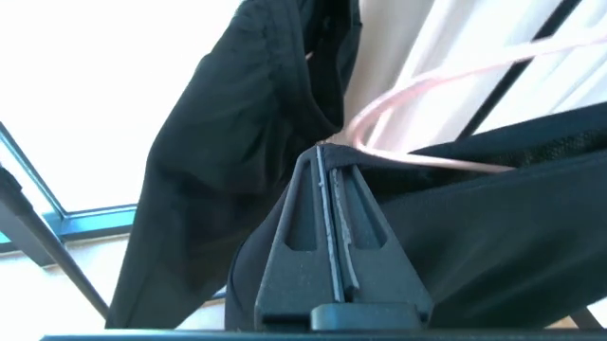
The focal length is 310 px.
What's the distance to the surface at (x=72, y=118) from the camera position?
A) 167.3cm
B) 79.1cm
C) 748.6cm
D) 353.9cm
B
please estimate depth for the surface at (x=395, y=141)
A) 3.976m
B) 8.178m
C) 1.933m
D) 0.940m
D
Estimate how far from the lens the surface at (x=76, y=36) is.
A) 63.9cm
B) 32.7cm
A
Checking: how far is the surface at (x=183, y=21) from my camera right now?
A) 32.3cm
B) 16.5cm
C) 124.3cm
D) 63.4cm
D
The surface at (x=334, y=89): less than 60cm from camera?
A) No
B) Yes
B
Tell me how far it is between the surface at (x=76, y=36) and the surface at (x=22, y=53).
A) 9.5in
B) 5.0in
B
